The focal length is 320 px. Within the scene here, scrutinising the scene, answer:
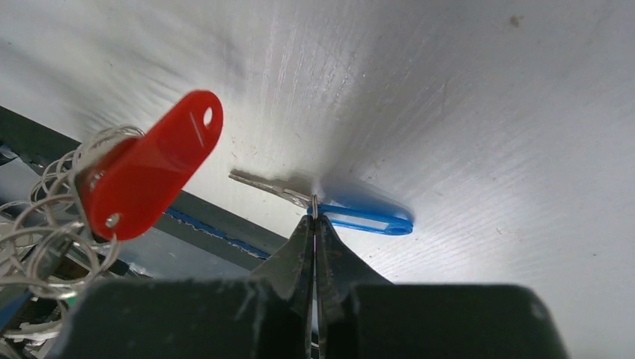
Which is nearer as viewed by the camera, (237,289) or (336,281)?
(237,289)

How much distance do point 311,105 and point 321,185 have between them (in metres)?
0.048

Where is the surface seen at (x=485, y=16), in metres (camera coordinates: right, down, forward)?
(0.035, -0.035, 0.068)

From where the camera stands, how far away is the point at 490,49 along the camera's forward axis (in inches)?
2.87

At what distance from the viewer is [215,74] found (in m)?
0.111

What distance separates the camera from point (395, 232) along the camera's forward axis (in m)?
0.153

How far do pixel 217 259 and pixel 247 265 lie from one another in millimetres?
42

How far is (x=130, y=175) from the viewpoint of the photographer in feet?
0.293

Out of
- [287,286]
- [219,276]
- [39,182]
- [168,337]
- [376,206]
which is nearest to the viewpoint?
[168,337]

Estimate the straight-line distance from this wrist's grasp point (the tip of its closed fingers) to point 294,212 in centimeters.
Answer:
3.1

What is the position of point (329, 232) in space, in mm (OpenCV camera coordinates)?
(4, 18, 115)

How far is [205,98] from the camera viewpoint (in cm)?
10.0

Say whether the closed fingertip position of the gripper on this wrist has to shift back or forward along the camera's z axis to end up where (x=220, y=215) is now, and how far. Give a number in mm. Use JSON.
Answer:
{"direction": "forward", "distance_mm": 74}

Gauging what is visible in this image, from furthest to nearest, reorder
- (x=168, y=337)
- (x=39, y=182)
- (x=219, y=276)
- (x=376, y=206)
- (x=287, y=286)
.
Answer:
1. (x=219, y=276)
2. (x=39, y=182)
3. (x=376, y=206)
4. (x=287, y=286)
5. (x=168, y=337)

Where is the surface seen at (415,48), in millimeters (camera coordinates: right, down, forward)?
(24, -33, 79)

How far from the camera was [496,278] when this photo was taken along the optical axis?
0.161 metres

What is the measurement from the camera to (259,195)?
0.176m

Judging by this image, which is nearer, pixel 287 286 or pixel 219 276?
pixel 287 286

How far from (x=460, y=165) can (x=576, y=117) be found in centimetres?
3.4

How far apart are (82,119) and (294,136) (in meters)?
0.130

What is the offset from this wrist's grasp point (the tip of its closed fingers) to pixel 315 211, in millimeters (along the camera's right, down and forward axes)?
(0, -4, 3)

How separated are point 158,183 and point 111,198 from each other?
13 mm

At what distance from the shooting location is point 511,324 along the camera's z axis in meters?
0.030

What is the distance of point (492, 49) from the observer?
0.239ft

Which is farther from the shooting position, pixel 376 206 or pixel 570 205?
pixel 376 206

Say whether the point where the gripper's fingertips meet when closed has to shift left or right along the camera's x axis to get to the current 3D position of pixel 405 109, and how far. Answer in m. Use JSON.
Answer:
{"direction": "right", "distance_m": 0.027}

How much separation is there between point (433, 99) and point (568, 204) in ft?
0.195
